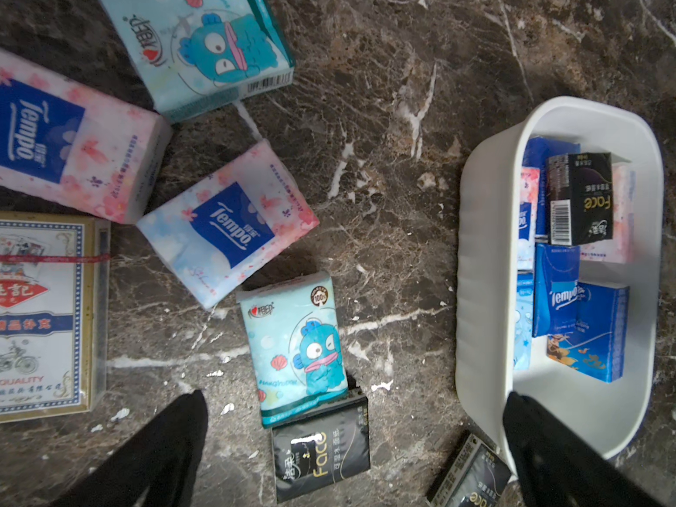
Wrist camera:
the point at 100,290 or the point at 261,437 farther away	the point at 261,437
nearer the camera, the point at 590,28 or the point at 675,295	the point at 590,28
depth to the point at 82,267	148 mm
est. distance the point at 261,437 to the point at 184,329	83 mm
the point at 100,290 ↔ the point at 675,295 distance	582 mm
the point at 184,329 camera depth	181 mm
